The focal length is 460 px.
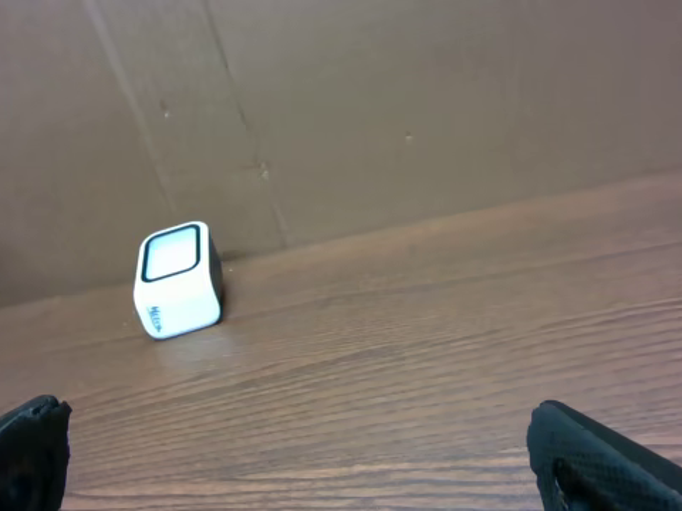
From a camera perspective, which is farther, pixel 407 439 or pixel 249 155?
pixel 249 155

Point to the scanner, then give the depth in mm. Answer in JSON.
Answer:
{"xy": [179, 278], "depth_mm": 498}

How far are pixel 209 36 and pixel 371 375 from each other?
0.435 meters

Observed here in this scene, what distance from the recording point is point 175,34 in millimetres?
541

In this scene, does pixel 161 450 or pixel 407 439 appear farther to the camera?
pixel 161 450

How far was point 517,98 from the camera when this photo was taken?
55.6 centimetres

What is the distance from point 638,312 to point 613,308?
0.017 metres

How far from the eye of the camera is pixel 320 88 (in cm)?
56.1

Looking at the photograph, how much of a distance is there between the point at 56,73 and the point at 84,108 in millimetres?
53

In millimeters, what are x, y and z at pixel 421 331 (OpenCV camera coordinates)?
(70, 68, 415)

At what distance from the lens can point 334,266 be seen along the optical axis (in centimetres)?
57.3

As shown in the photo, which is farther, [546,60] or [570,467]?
[546,60]

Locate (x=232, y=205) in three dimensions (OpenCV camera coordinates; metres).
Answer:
(-0.153, -0.070, 0.637)

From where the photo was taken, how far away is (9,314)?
2.303 ft

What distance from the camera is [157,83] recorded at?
56.7 centimetres

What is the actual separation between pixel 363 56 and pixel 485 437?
431mm

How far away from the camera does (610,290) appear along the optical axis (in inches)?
15.93

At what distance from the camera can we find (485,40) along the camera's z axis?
1.735 feet
